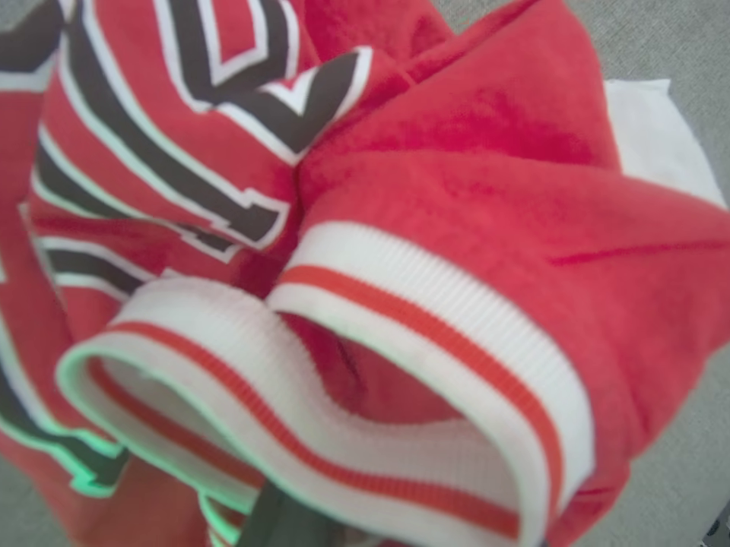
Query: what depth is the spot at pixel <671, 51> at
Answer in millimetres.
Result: 129 mm.
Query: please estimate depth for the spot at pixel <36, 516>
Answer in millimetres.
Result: 110 mm.
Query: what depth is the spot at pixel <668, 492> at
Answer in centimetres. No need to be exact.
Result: 15 cm.
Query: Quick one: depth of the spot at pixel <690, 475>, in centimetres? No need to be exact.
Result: 15 cm.
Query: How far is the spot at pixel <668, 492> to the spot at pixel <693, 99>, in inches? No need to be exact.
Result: 6 in.
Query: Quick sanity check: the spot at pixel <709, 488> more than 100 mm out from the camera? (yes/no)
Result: Yes.
